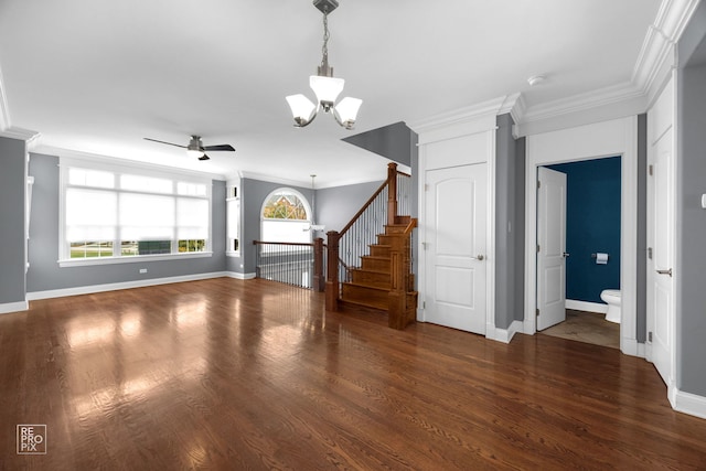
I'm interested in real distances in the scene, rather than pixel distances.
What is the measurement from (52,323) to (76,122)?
267 centimetres

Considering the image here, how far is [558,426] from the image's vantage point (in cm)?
188

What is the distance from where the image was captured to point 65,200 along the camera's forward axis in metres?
5.46

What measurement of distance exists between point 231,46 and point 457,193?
2.80m

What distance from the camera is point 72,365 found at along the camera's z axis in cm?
268

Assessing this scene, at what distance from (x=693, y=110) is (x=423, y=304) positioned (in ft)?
9.84

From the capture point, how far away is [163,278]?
675 cm

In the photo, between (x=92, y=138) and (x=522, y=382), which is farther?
(x=92, y=138)

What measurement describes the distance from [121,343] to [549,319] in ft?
16.6

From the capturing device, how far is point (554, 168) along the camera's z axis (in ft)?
15.6

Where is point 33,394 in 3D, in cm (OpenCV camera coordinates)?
(-234, 117, 220)

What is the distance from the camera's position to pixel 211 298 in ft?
17.6

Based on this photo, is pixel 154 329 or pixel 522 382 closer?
pixel 522 382

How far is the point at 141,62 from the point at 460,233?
366 cm

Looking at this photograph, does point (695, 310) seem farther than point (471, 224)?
No

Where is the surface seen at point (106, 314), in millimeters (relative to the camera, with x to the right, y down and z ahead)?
(-3540, 1140, 4309)

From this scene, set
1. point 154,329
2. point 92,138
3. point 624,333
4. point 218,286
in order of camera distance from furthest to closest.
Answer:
point 218,286, point 92,138, point 154,329, point 624,333

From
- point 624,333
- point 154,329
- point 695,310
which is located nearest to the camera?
point 695,310

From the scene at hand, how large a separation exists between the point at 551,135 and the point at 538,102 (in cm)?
41

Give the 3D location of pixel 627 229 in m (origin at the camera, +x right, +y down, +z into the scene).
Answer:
(2.77, -0.06, 3.03)

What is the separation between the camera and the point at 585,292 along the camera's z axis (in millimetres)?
4754

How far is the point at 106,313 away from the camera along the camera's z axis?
14.3 feet

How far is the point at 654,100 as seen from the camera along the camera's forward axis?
273 cm
